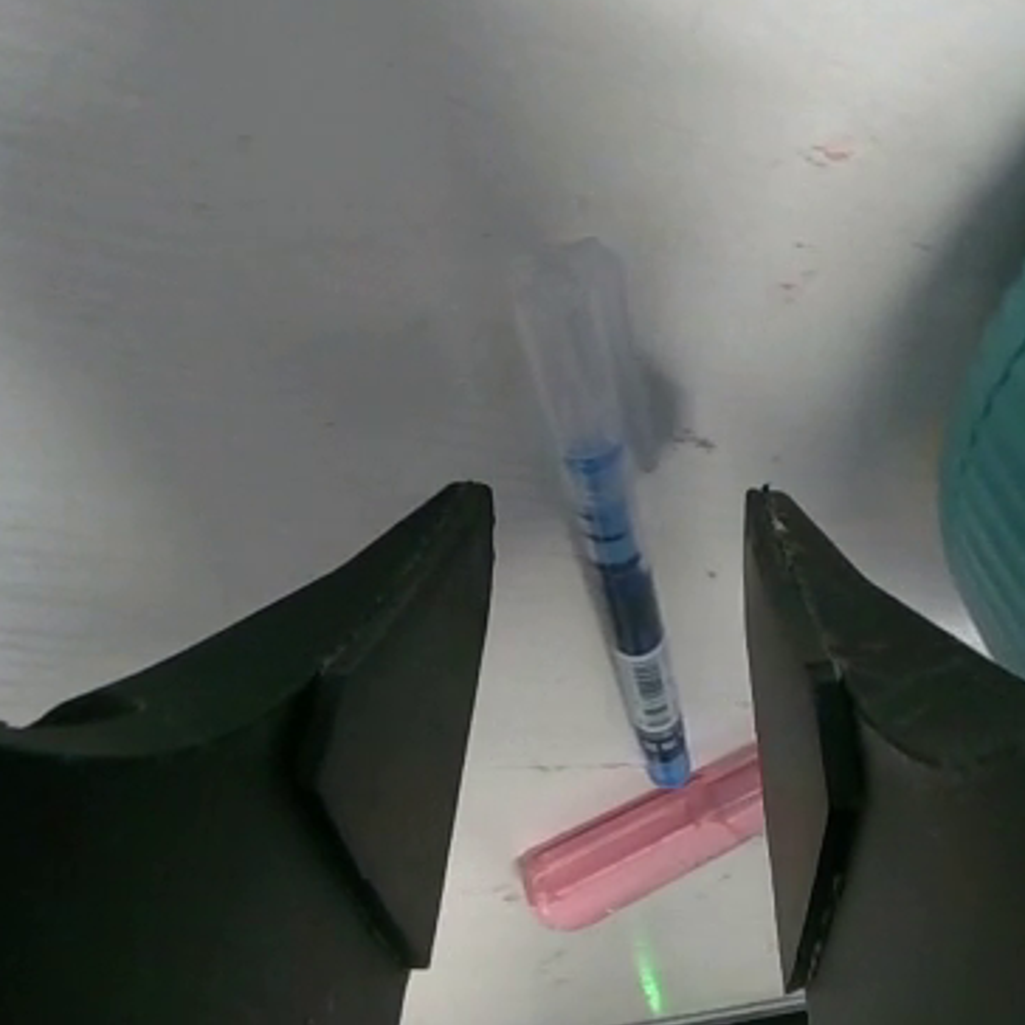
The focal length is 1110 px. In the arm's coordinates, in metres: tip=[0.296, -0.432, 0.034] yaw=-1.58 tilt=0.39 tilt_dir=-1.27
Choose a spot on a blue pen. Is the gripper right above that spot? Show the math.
Blue pen: at (570, 288)
Spot straight below the gripper: (574, 415)
Gap right in the image ~ 0.001 m
Gap up in the image ~ 0.024 m
Image right, in the arm's axes = (cos(yaw), sin(yaw)) = (cos(-1.58), sin(-1.58)) = (-0.009, -1.000)
Image up, in the arm's axes = (-sin(yaw), cos(yaw)) = (1.000, -0.009)
Move = gap right * image right + gap up * image up = 0.001 * (-0.009, -1.000) + 0.024 * (1.000, -0.009) = (0.024, -0.001) m
Goal = tip + move = (0.296, -0.432) + (0.024, -0.001) = (0.320, -0.433) m
Length of the move = sqrt(0.024**2 + (-0.001)**2) = 0.024 m
Lined up (within 0.02 m)? 0.024 >= 0.02, so no
